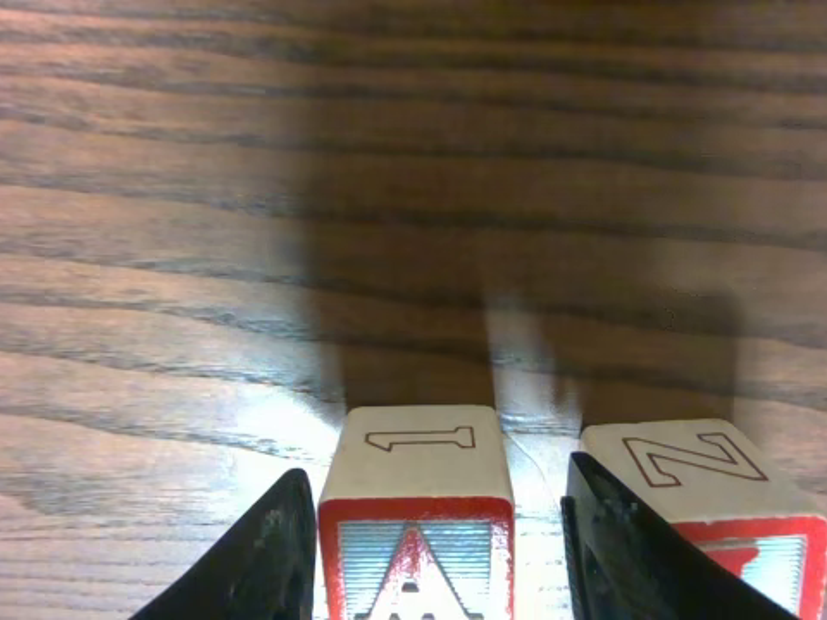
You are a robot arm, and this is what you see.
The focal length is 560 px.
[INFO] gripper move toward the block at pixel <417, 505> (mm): left: 1; up: 11; back: 10
